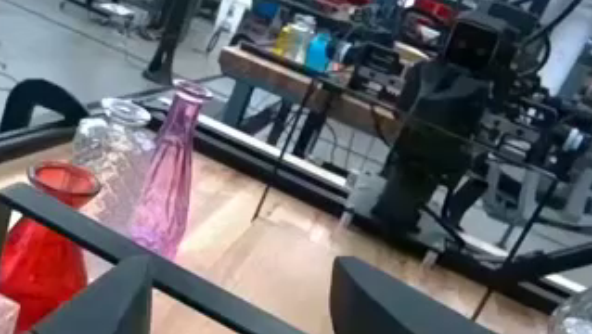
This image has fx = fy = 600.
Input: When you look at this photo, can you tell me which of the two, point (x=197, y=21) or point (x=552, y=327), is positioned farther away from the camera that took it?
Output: Point (x=197, y=21) is the farther one.
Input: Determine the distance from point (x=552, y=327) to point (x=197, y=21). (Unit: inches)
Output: approx 154.2in
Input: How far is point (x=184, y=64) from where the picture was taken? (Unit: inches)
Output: Estimated at 152.3in.
